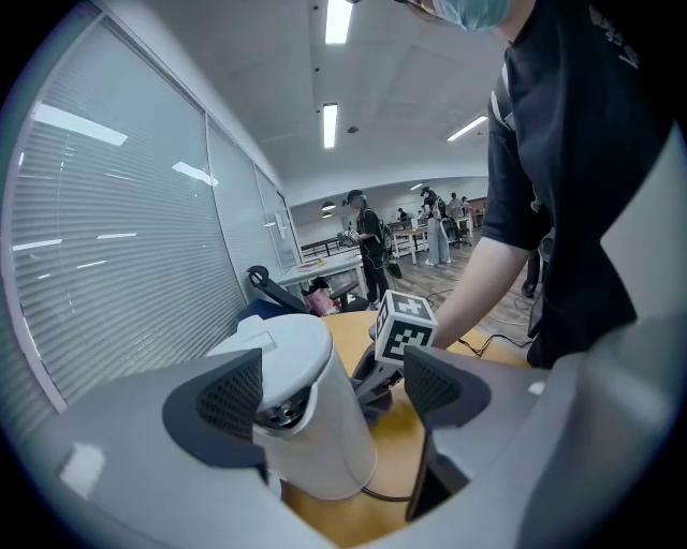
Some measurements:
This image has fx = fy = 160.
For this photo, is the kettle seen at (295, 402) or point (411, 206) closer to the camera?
kettle seen at (295, 402)
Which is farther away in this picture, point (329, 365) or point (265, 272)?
point (265, 272)
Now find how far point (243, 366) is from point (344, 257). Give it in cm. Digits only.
215.9
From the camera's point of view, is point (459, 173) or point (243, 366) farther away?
point (459, 173)
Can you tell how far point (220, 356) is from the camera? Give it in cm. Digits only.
6.1
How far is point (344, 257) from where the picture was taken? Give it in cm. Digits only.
220.6
